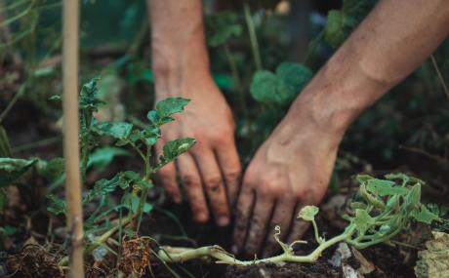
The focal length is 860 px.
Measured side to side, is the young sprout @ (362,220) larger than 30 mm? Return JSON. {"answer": true}
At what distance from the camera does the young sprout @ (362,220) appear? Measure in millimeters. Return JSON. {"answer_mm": 903}
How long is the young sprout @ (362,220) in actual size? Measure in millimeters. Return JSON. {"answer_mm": 278}
